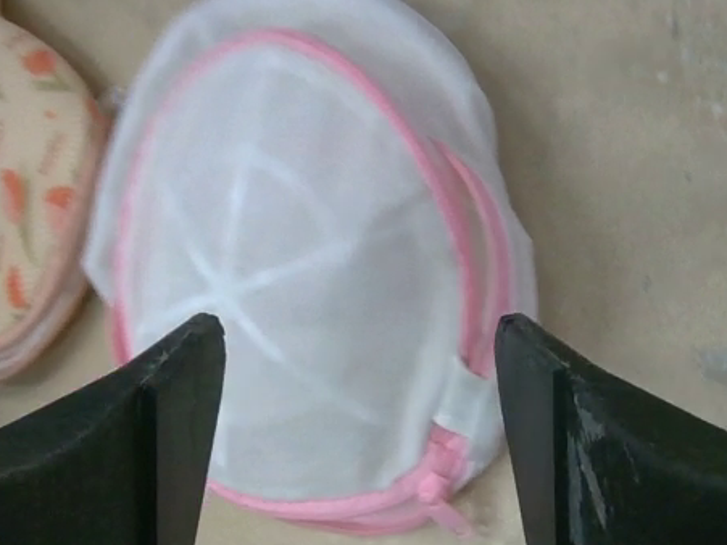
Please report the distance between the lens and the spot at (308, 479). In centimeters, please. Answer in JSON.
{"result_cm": 22.8}
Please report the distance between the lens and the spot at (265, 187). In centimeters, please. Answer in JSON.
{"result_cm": 21.5}
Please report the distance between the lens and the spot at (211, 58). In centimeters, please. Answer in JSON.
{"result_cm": 23.4}
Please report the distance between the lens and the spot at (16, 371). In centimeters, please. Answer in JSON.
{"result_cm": 34.4}
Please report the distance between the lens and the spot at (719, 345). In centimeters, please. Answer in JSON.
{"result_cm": 18.9}
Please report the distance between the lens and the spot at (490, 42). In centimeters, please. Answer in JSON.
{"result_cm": 23.3}
